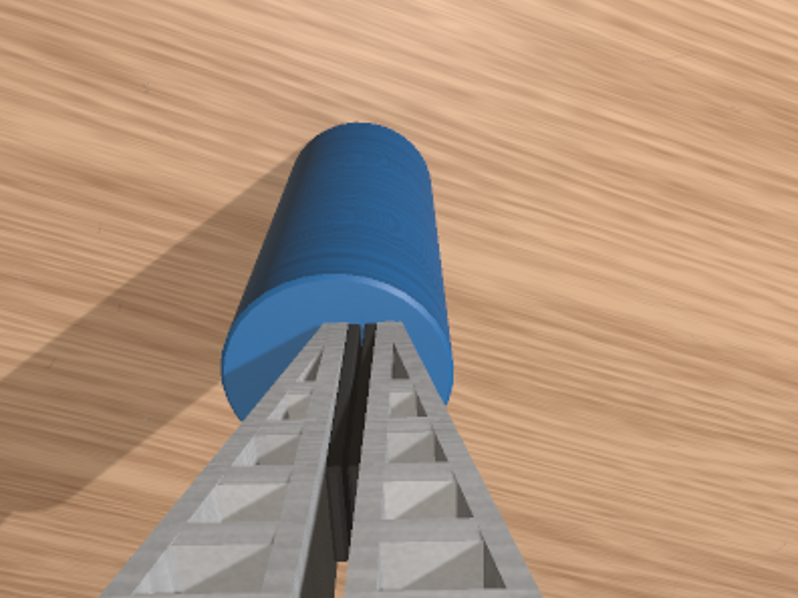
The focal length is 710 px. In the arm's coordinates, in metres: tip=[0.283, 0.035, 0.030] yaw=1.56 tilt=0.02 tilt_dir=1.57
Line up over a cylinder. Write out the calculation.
Cylinder: at (343, 260)
Spot straight below the gripper: (365, 357)
Gap right in the picture ≈ -0.003 m
Gap up in the picture ≈ 0.015 m
Picture right, in the arm's axes = (cos(yaw), sin(yaw)) = (cos(1.56), sin(1.56)) = (0.011, 1.000)
Picture up, in the arm's axes = (-sin(yaw), cos(yaw)) = (-1.000, 0.011)
Move = gap right * picture right + gap up * picture up = -0.003 * (0.011, 1.000) + 0.015 * (-1.000, 0.011) = (-0.015, -0.003) m
Goal = tip + move = (0.283, 0.035) + (-0.015, -0.003) = (0.268, 0.032) m
Length of the move = sqrt((-0.015)^2 + (-0.003)^2) = 0.015 m
Already lined up (within 0.02 m)? 0.015 < 0.02, so yes
